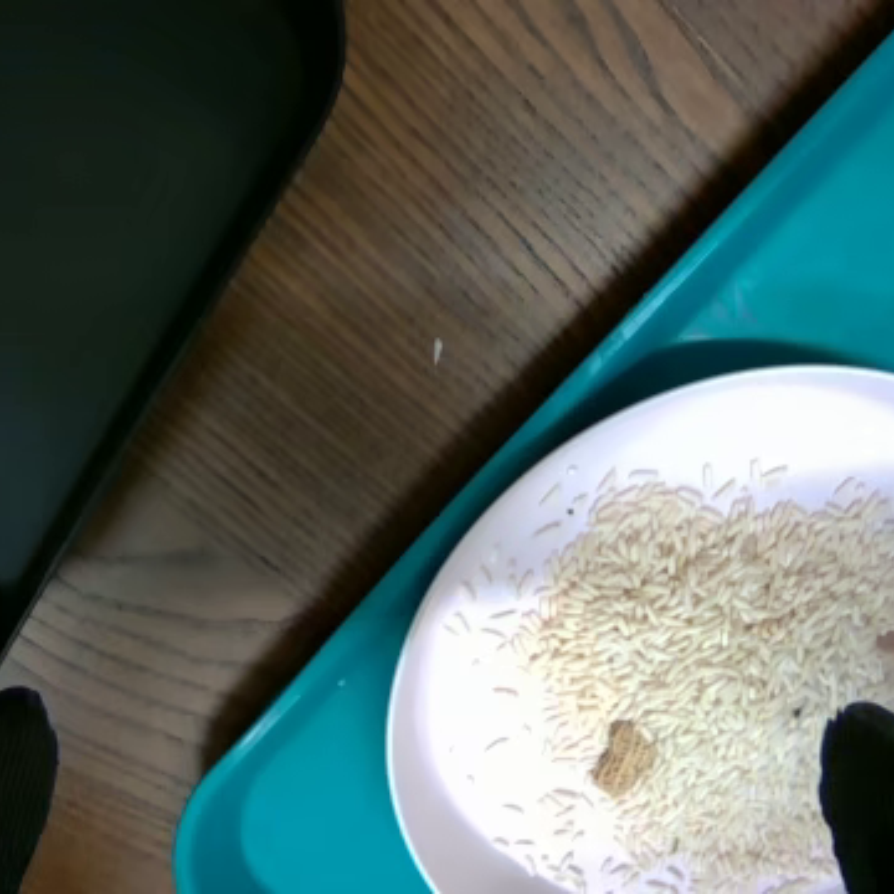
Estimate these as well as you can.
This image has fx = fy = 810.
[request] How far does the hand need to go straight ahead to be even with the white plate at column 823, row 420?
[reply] 106 millimeters
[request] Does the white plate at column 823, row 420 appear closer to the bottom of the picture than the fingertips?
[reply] no
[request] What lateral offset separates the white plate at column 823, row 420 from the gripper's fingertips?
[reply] 92 millimeters right
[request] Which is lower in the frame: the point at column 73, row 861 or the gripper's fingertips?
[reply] the point at column 73, row 861
